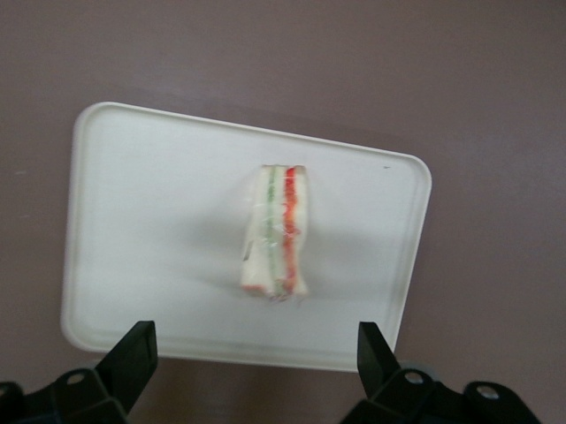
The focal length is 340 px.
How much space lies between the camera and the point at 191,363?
398mm

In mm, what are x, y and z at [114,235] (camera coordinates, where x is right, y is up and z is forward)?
(-181, -20, 362)

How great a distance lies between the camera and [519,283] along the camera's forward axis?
0.44 m

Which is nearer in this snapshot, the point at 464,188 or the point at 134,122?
the point at 134,122

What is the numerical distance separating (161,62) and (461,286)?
0.43 m

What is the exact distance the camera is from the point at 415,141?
15.29 inches

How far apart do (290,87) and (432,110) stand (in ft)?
0.54

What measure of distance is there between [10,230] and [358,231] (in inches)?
14.56

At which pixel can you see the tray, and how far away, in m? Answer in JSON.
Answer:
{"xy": [151, 222], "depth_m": 0.364}

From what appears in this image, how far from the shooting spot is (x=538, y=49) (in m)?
0.39

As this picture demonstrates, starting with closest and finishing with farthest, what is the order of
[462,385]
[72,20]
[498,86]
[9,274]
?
1. [72,20]
2. [9,274]
3. [498,86]
4. [462,385]

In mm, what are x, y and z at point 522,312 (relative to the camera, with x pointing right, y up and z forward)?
(308, -125, 443)

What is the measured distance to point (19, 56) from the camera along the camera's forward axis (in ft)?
1.07

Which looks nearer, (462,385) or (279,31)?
(279,31)

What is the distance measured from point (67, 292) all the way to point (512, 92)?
54.6 centimetres

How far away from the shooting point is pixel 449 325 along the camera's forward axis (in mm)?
433

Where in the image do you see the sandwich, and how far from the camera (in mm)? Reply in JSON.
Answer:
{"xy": [276, 231], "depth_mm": 356}

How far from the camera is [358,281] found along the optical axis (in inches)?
15.99

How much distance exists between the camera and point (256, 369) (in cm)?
40.9
